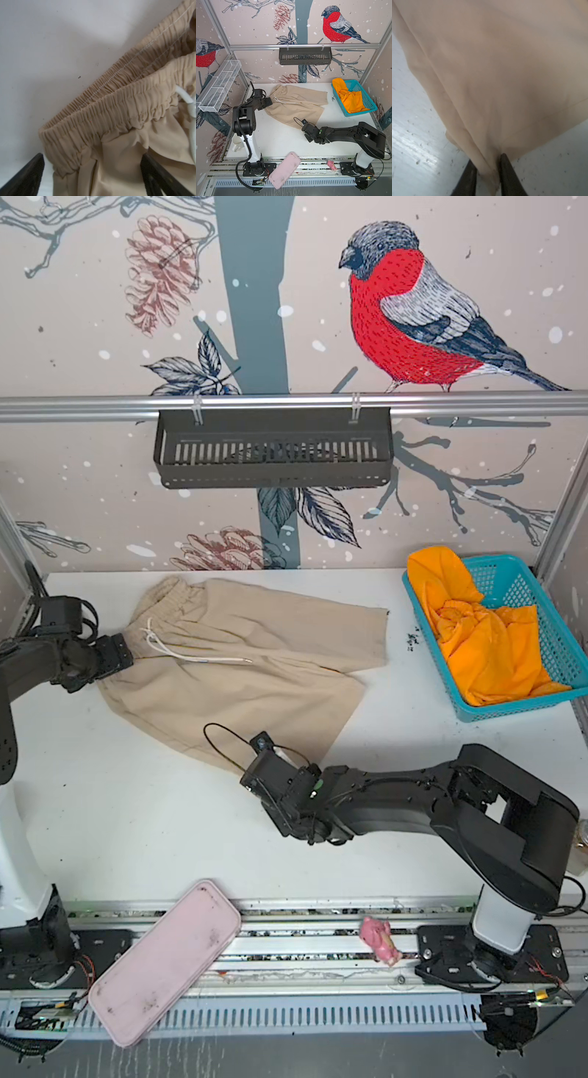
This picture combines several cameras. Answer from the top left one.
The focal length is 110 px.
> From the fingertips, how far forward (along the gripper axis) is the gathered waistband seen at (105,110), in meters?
0.014
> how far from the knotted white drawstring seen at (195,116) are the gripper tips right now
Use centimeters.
9.7
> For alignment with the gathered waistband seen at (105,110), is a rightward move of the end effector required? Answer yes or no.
Yes.
